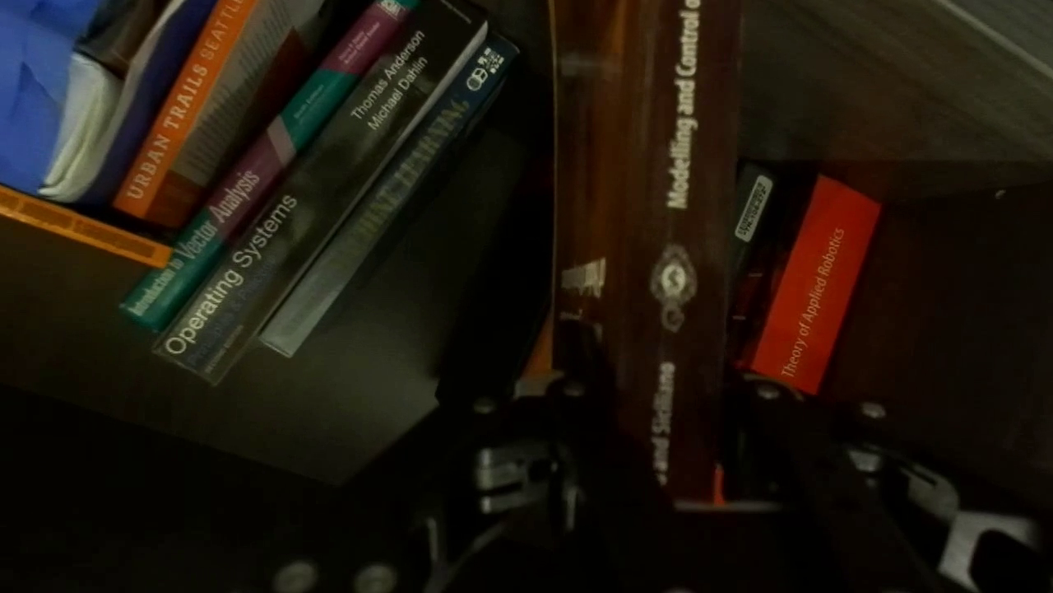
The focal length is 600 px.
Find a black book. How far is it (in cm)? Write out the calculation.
Location: (220, 319)
Endpoints: (295, 164), (352, 208)
Size in pixels = √((352 - 295)² + (208 - 164)²) = 72 px
Physical size ≈ 3.7 cm
Distance = focal length · physical size / size in pixels = 600 · 3.7 / 72 = 30.8 cm
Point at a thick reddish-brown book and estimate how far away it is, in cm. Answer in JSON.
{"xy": [645, 52], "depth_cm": 12.0}
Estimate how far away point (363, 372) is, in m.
0.504
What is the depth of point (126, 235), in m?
0.258
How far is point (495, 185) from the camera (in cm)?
51.5
